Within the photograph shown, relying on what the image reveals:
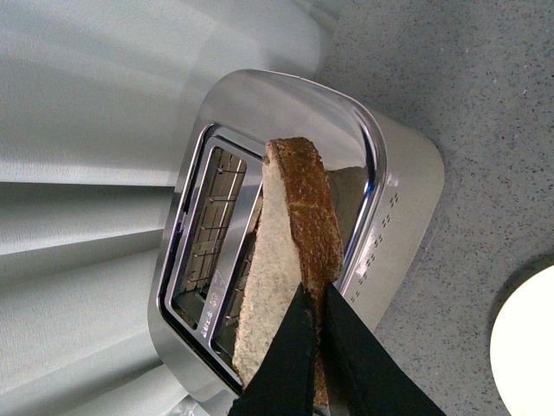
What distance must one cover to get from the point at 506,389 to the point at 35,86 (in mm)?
449

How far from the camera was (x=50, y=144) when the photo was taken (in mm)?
263

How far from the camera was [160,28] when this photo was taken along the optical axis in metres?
0.275

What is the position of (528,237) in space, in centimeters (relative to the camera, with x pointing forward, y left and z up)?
(28.5, -21.0, -2.1)

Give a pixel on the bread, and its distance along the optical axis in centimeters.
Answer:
(290,251), 10.2 centimeters

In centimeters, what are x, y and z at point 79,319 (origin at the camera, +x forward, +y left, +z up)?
(30.8, 17.9, -9.6)

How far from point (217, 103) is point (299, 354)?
20.9 centimetres

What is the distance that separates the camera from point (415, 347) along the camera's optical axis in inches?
13.67

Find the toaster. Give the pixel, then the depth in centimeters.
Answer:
(260, 99), 22.0 centimeters

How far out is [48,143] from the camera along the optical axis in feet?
0.858

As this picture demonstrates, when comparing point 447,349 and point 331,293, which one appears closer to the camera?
point 331,293

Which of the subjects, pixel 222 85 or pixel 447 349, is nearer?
pixel 222 85

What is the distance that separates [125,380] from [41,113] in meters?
0.342

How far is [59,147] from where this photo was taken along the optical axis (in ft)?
0.877

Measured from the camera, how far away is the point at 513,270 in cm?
29.3

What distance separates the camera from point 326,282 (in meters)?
0.094

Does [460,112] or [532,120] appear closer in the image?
[532,120]

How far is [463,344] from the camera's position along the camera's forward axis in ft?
1.050

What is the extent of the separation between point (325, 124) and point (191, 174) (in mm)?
115
